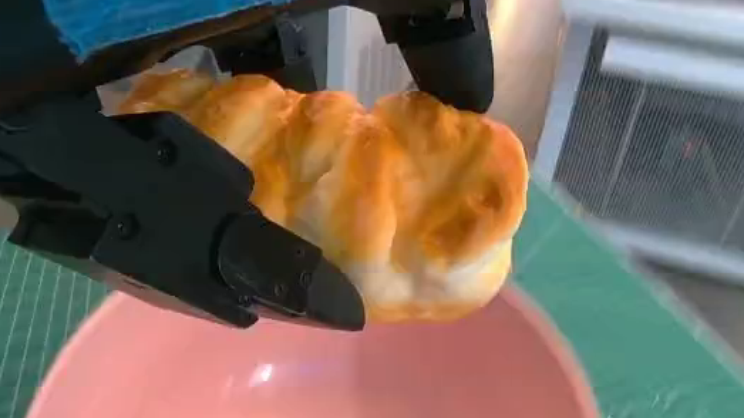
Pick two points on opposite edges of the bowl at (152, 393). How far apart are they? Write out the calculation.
Real span ~ 20.0 cm
Edge pixels: (43, 383), (585, 383)
Span in pixels = 585 - 43 = 542 px
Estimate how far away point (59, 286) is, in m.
0.359
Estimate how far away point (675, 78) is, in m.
0.907
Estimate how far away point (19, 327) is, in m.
0.327
